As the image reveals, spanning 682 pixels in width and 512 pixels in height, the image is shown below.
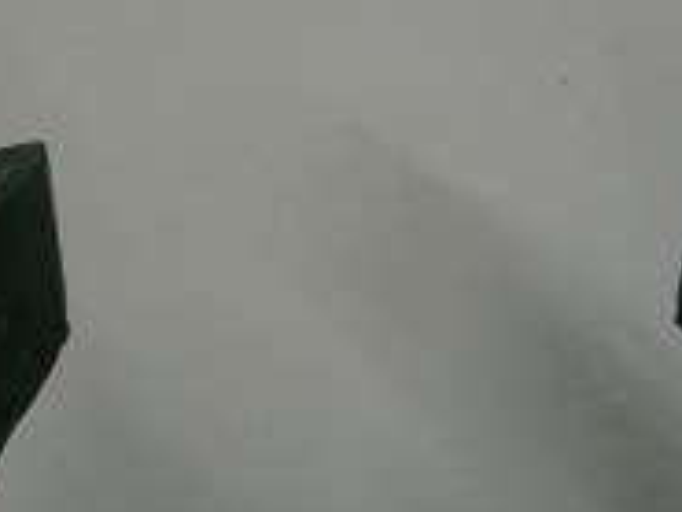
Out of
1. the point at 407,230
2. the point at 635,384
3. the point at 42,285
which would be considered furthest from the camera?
the point at 407,230

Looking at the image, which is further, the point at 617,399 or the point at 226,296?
the point at 226,296

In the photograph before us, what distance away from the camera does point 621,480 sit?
0.131 meters

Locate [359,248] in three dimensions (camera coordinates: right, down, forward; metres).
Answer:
(0.004, -0.002, 0.162)

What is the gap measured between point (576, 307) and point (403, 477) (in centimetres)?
4.3

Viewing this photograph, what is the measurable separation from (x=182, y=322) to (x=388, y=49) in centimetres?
7.6

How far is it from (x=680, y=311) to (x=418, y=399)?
2.17 inches

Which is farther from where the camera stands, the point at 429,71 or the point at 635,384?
the point at 429,71

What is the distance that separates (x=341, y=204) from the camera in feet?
0.551

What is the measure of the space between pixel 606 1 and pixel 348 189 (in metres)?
0.068

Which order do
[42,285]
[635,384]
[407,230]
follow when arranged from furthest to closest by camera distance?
1. [407,230]
2. [635,384]
3. [42,285]

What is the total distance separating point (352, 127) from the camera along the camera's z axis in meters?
0.175

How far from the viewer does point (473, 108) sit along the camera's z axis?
0.550ft

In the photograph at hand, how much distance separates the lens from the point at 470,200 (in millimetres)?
159

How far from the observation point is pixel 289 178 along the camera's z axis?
174mm

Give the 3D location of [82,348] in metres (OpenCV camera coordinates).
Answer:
(-0.055, 0.020, 0.172)

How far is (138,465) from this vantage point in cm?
15.7

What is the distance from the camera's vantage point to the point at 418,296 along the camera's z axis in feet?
0.506

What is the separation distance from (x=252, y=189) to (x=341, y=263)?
0.029m

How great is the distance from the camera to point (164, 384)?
16.3 centimetres

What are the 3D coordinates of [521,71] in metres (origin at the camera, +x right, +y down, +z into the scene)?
(0.038, -0.039, 0.168)

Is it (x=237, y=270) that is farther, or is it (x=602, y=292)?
(x=237, y=270)
